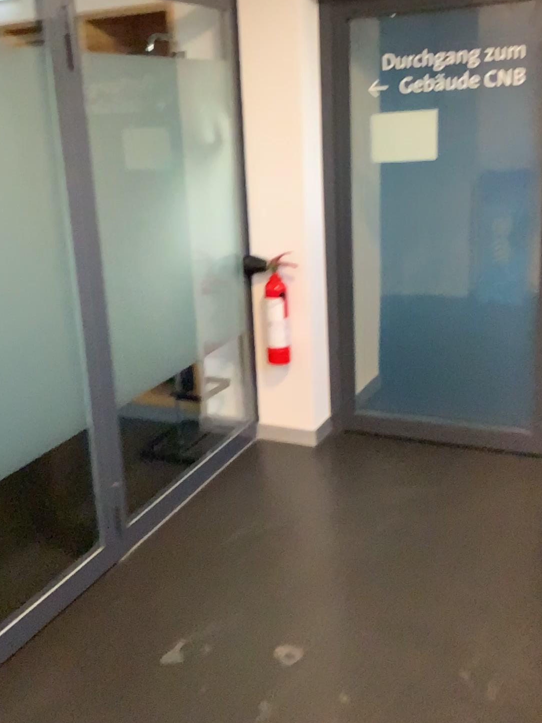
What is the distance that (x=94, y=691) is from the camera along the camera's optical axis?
7.51ft

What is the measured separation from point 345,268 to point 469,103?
93cm

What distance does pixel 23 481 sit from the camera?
3.66m

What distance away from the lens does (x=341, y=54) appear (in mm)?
3886

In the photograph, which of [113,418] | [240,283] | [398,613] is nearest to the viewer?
[398,613]

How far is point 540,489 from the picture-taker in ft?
10.9

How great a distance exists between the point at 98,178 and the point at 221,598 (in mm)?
1448

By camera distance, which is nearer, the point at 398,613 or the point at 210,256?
the point at 398,613

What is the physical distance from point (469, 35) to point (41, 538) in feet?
8.71

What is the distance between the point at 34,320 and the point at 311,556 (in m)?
1.28

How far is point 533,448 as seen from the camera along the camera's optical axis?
3.60 metres

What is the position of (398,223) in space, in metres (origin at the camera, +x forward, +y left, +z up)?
(3.65, -0.58, 0.63)

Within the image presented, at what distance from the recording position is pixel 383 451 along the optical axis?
12.5 feet

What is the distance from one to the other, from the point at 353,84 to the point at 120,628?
8.97 feet

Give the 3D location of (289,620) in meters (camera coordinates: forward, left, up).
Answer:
(2.58, -0.06, -0.81)

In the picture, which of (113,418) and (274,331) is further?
(274,331)

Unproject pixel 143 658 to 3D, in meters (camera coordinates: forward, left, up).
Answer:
(2.43, 0.38, -0.87)

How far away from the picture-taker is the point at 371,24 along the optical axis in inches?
152

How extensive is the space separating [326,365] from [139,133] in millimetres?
1465

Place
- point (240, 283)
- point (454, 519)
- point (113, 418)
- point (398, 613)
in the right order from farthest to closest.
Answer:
point (240, 283) > point (454, 519) > point (113, 418) > point (398, 613)

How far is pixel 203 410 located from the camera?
13.5 feet

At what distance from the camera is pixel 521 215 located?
3.42 m
